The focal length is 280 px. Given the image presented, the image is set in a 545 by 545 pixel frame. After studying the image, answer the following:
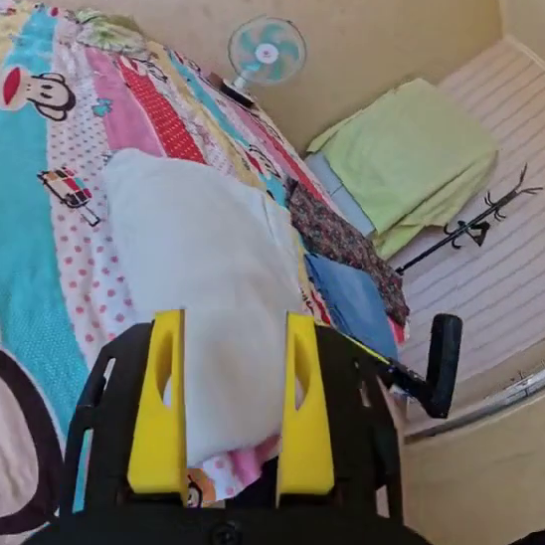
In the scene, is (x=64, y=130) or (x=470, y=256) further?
(x=470, y=256)

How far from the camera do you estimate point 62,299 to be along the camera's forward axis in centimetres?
22.7

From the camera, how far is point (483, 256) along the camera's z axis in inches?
84.81

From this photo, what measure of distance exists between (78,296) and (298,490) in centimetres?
28.0

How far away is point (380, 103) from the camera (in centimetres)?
217.5

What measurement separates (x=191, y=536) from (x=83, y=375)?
0.22 metres

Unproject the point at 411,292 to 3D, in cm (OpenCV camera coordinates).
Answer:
(131.7, 15.6, 250.4)

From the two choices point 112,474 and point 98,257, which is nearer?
point 112,474

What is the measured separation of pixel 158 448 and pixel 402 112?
2726mm

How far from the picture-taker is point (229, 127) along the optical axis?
1007 mm

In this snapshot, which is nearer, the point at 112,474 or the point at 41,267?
the point at 112,474

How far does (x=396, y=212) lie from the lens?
2121 mm

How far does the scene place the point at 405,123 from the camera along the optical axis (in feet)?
6.83

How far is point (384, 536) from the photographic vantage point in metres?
0.04

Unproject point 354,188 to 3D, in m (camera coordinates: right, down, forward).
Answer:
(0.684, -0.706, 2.274)

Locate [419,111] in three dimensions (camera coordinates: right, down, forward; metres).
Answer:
(1.242, -1.376, 2.028)

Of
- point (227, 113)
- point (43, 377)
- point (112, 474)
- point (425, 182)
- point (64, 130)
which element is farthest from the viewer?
point (425, 182)

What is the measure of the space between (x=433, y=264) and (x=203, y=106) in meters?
2.30

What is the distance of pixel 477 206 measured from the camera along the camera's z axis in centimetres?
210.0

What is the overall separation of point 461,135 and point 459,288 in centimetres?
130.6

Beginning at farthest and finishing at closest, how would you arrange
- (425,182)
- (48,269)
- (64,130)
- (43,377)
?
(425,182) > (64,130) > (48,269) > (43,377)

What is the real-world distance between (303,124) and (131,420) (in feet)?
8.43

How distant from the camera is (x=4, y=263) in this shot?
0.650ft
